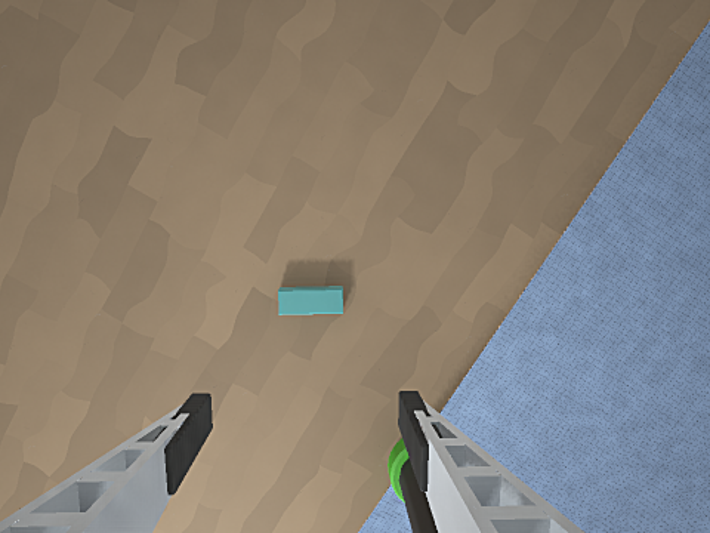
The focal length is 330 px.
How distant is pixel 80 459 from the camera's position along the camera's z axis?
366 millimetres

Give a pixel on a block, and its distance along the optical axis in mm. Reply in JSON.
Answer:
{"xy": [311, 299], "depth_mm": 344}

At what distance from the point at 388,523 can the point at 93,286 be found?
53.24 inches

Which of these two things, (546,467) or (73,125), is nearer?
(73,125)

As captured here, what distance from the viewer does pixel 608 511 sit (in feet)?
4.27

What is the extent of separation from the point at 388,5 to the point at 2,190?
433 mm

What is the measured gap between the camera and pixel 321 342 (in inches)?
14.55

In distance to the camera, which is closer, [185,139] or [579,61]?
[185,139]

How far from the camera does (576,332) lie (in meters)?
1.18

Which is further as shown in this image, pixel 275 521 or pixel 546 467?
pixel 546 467

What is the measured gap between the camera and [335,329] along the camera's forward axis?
0.37 m

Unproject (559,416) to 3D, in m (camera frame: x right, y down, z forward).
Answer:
(0.717, 0.533, 1.225)

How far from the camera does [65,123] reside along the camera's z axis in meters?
0.31

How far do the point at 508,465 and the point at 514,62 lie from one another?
4.411 feet

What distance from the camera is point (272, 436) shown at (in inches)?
15.02

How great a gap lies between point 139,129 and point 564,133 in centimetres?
43.5

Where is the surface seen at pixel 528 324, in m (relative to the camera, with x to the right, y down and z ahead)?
(0.580, 0.199, 1.162)

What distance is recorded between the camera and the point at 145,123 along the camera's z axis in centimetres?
31.9
